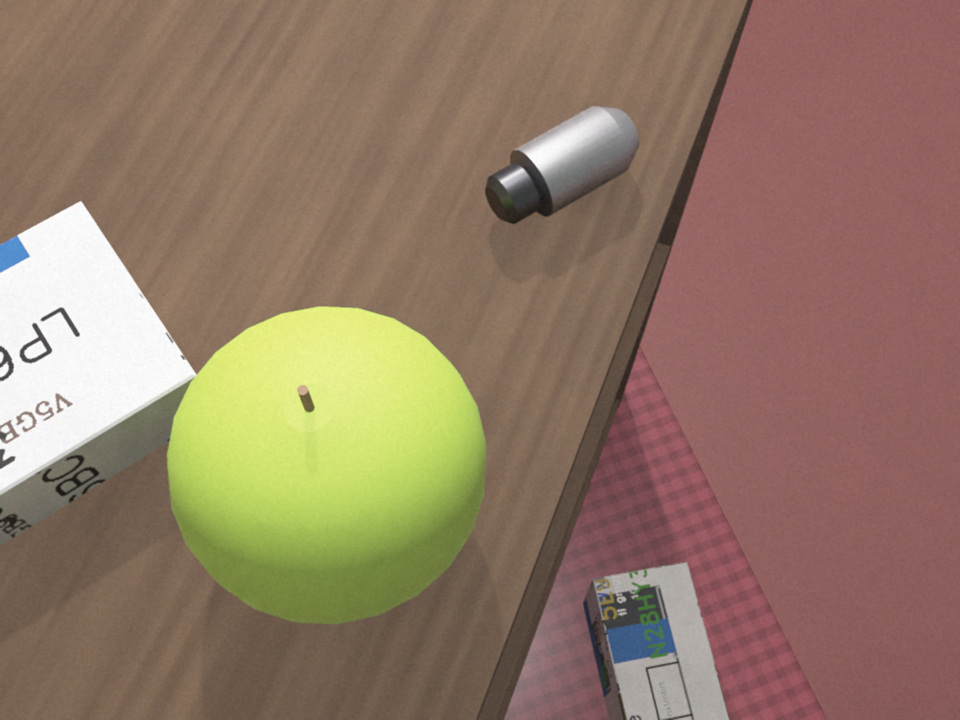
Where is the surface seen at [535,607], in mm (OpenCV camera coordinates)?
(28, 125, 522)

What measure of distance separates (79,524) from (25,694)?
1.88 inches

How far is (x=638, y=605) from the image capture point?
694 mm

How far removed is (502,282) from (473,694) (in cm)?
12.8

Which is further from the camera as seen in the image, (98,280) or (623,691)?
(623,691)

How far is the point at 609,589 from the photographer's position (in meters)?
0.699

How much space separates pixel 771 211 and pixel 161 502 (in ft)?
5.054

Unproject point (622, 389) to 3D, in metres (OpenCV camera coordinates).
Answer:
(0.111, 0.023, 0.805)

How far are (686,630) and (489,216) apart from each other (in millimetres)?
433

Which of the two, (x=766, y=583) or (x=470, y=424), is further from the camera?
(x=766, y=583)

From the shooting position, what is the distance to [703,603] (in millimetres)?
773

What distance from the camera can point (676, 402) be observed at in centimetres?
155.8

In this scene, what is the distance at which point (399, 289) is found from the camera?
33.2 centimetres

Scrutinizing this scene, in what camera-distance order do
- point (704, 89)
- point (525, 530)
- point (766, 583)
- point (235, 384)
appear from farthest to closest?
point (766, 583) > point (704, 89) > point (525, 530) > point (235, 384)

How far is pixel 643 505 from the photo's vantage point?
0.805 metres

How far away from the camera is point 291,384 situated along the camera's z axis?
23.7 cm

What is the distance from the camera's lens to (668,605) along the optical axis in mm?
694
